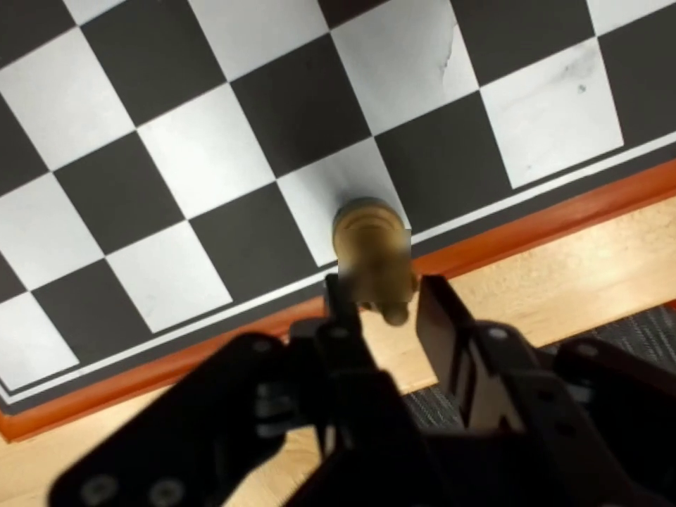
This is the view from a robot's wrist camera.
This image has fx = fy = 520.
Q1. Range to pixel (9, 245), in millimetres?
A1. 204 mm

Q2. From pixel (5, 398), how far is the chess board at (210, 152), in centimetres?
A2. 16 cm

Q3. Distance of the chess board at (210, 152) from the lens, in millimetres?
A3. 192 mm

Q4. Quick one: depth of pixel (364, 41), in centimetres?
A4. 18 cm

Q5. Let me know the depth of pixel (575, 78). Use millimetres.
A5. 187 mm

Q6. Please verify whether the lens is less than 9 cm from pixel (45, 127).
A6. no

